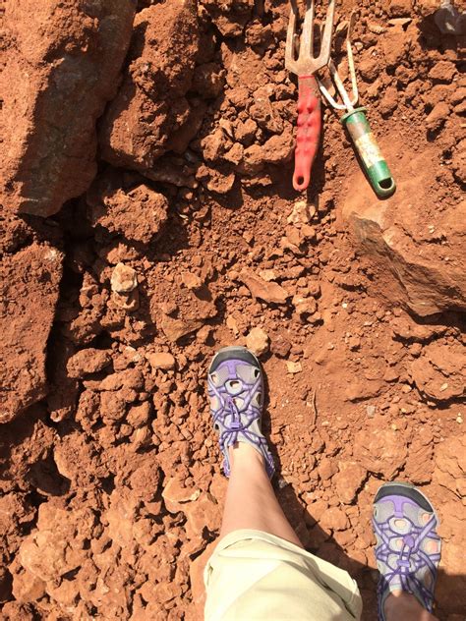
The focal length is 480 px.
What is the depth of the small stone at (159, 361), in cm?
72.6
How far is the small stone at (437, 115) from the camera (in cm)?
61.7
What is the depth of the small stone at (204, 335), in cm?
75.3
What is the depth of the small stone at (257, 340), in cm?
76.2
